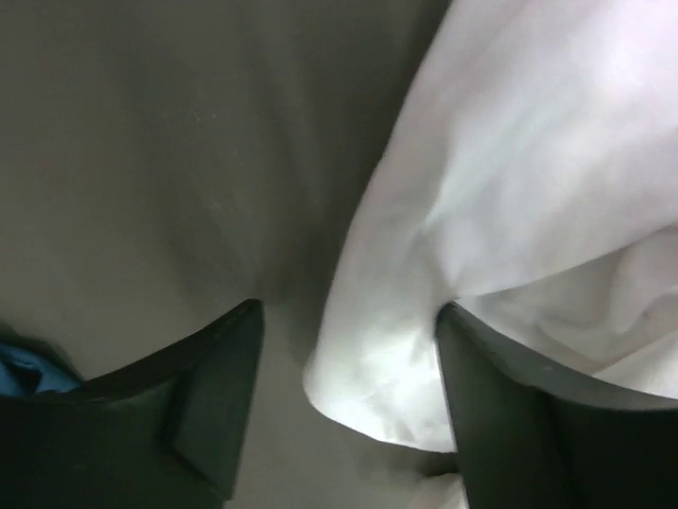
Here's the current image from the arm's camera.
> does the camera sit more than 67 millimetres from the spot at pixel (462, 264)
Yes.
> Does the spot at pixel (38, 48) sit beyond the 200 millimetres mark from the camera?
No.
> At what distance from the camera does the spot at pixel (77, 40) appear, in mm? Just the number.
106
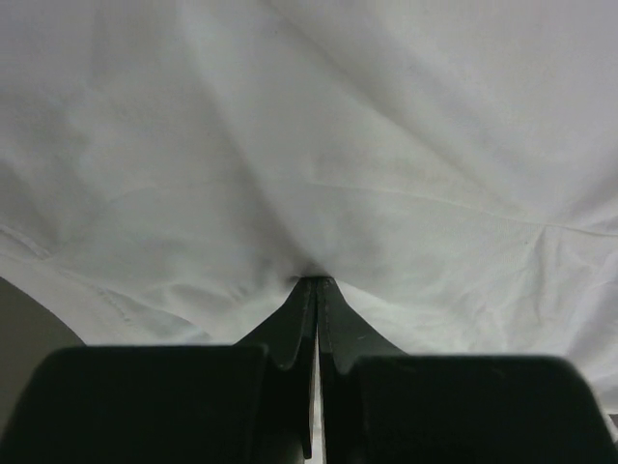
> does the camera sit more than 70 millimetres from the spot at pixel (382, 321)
Yes.
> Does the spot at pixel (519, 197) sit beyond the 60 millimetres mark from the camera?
Yes.
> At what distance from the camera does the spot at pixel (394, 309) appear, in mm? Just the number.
162
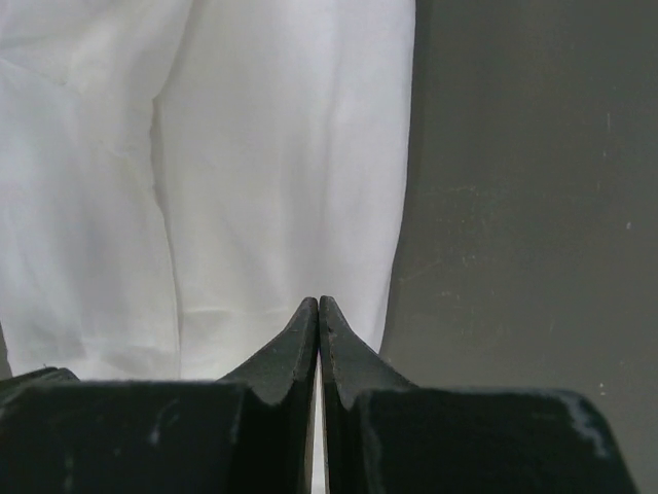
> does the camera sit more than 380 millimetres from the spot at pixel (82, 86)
No.
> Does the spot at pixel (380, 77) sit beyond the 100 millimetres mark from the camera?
Yes.
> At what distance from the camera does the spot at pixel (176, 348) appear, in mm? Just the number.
203
